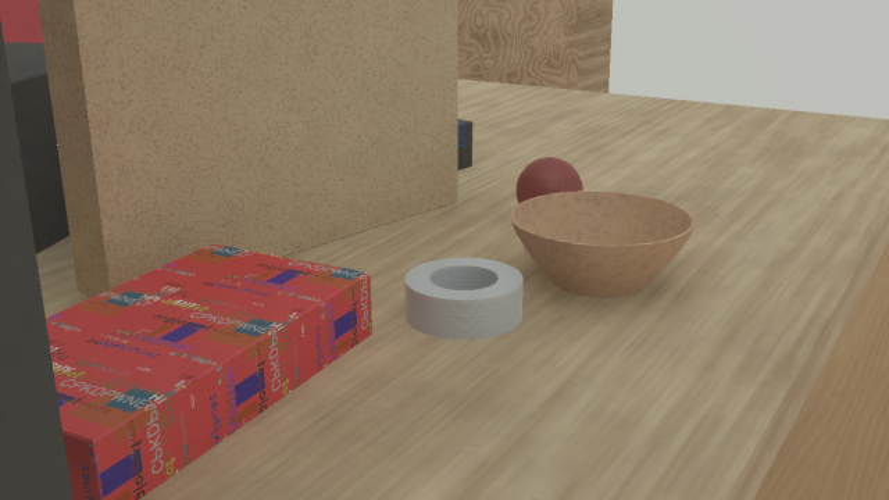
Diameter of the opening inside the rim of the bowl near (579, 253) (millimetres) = 88
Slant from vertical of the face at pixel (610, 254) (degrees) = 22
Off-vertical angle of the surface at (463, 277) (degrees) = 0
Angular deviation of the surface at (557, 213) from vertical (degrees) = 28
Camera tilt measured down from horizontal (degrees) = 19
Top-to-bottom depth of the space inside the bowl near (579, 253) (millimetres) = 29
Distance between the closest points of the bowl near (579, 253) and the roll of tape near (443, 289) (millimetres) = 15
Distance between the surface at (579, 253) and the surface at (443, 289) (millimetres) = 67
